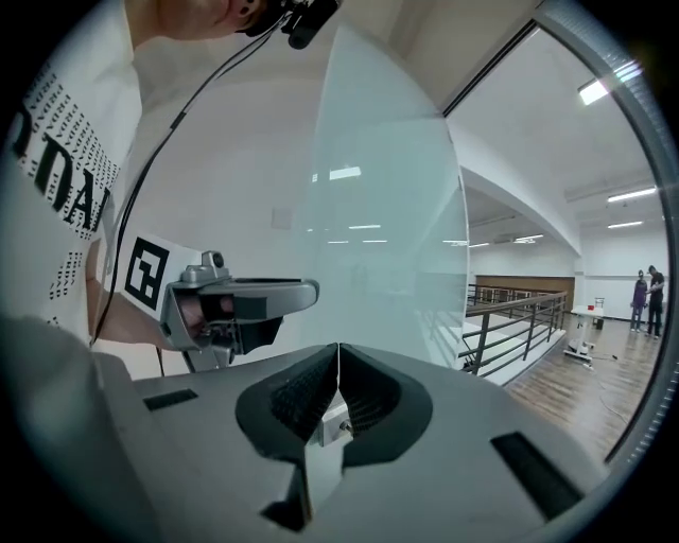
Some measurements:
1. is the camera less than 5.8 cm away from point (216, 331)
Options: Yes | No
No
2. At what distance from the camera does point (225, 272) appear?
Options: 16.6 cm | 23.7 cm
16.6 cm
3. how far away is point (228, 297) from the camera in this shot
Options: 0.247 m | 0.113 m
0.113 m
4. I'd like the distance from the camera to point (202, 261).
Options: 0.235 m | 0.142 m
0.142 m
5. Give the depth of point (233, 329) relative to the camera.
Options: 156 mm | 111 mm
156 mm
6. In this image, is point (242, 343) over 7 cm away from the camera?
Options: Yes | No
Yes
